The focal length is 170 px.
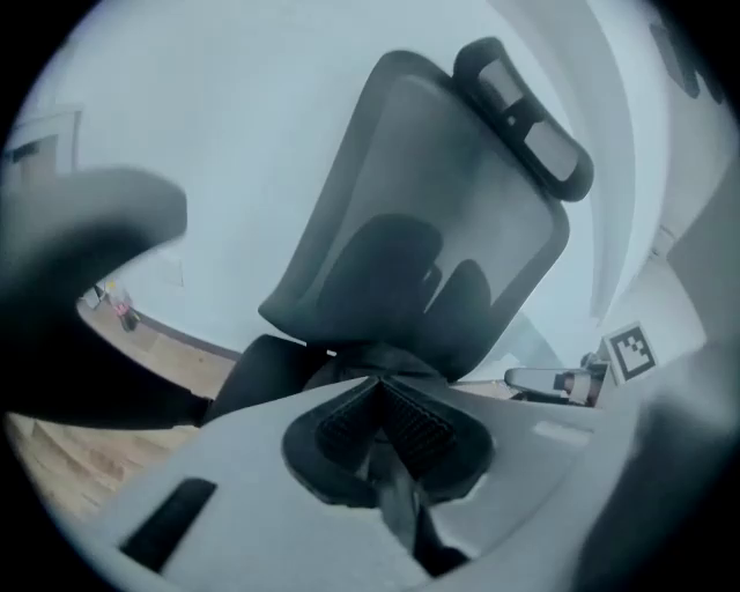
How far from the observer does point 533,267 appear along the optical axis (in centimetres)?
32.6

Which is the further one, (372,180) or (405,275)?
(405,275)

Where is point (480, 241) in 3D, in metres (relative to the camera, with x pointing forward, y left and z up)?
(0.288, -0.201, 0.099)

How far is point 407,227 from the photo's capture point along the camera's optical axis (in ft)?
0.851

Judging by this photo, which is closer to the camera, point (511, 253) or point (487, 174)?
point (487, 174)

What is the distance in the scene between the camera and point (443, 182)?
24.2 centimetres

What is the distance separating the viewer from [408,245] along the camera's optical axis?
27.0 cm

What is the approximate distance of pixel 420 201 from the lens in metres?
0.249

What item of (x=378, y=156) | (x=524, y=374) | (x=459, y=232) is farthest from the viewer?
(x=459, y=232)

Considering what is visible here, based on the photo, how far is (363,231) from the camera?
0.253 meters

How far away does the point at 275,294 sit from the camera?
0.960 ft

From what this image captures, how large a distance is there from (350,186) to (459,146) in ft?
0.655

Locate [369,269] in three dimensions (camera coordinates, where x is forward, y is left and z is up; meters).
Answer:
(0.277, 0.005, 0.039)

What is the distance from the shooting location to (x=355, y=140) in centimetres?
20.3

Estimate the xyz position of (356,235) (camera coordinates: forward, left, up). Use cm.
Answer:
(25.4, 2.4, 8.9)

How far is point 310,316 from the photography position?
0.302 meters

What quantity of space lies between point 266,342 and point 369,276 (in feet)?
0.812

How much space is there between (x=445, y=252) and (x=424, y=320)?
13.3 cm

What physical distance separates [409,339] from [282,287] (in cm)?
25.9

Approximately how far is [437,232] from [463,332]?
22.2cm

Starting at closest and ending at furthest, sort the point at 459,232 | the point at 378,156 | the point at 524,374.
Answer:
the point at 524,374
the point at 378,156
the point at 459,232

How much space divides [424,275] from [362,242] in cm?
12.1
